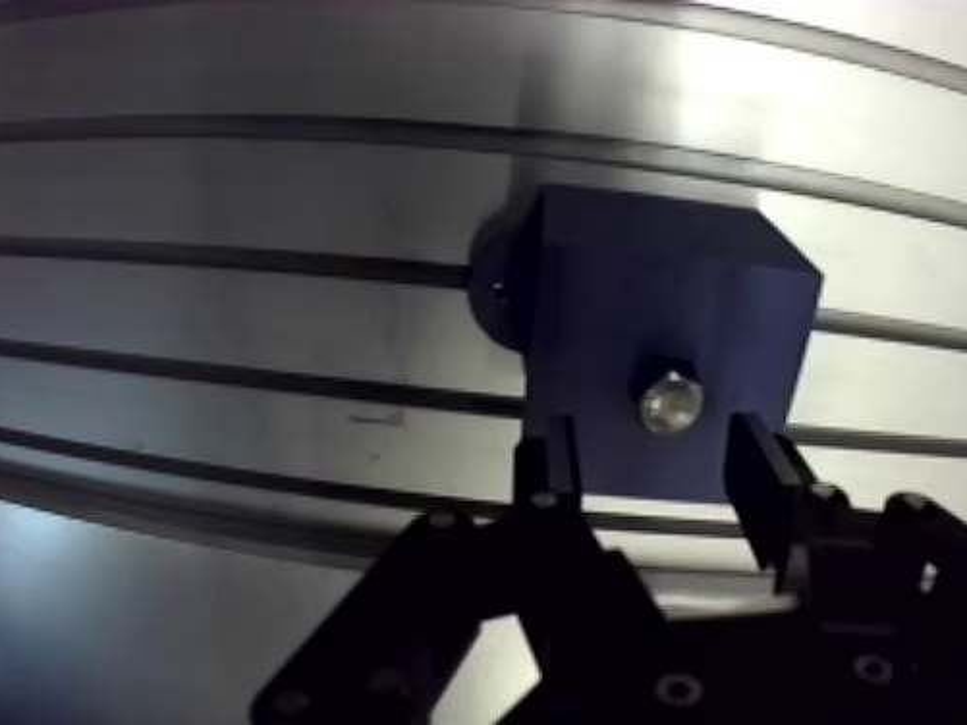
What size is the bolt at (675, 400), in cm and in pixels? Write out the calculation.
Real span ≈ 1.8 cm
Edges: (647, 429), (696, 379)
Span in the image = √((696 − 647)² + (429 − 379)²) = 70 px
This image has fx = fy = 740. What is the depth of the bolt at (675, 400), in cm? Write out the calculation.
Distance = focal length × real span / span in the image = 740 × 1.8 / 70 = 19.0 cm
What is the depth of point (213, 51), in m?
0.22
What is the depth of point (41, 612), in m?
0.34
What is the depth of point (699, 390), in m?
0.19
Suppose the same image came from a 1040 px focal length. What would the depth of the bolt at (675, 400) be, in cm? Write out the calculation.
Distance = focal length × real span / span in the image = 1040 × 1.8 / 70 = 26.7 cm
